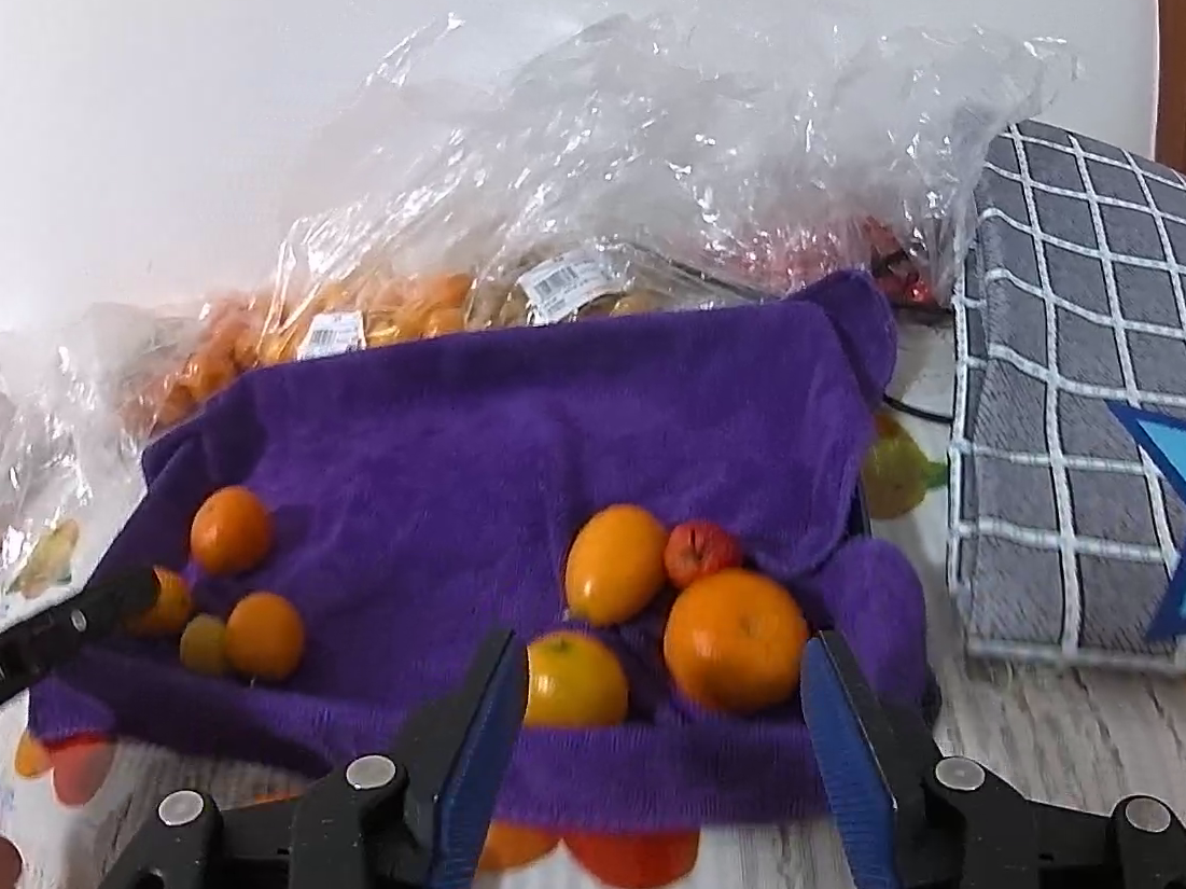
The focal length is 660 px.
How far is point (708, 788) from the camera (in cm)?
14.9
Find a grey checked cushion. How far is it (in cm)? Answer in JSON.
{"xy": [1110, 279], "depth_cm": 25.6}
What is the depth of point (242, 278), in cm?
45.7
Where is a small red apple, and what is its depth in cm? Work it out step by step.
Pixel: (696, 547)
Edge pixels: (664, 563), (733, 535)
Apparent span = √((733 - 664)² + (563 - 535)²) = 74 px
Physical span ≈ 2.3 cm
Distance from the camera = focal length × physical span / apparent span = 660 × 2.3 / 74 = 20.5 cm
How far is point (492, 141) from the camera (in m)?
0.372
